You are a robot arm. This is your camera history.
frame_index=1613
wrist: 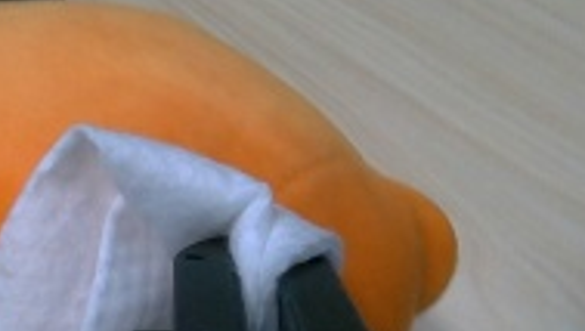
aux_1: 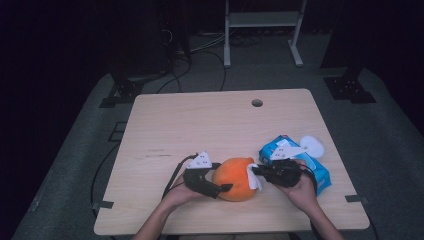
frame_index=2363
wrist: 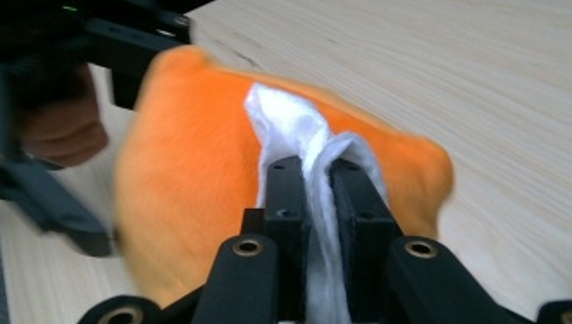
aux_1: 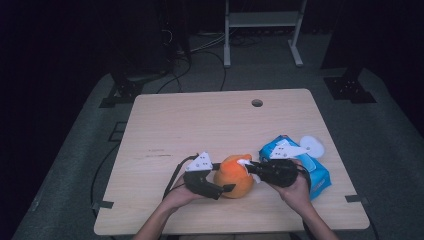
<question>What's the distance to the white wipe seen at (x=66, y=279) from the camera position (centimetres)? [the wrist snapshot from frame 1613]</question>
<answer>about 8.8 cm</answer>
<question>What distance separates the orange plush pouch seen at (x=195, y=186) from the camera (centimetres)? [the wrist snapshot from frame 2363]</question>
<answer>about 10.9 cm</answer>
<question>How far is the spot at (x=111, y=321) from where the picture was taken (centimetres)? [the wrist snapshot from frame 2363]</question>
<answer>about 5.4 cm</answer>
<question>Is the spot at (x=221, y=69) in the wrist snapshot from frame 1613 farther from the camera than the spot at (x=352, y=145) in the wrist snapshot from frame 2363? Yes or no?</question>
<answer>yes</answer>
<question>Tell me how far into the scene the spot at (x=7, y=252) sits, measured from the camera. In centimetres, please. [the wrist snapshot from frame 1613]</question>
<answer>about 8.6 cm</answer>
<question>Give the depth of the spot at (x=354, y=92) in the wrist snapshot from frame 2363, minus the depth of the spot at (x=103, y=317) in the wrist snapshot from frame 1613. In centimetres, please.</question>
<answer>24.0 cm</answer>
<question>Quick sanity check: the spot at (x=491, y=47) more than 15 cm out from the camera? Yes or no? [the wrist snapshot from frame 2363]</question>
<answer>yes</answer>
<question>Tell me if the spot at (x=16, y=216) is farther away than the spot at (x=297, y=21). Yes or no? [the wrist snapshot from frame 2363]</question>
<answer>no</answer>
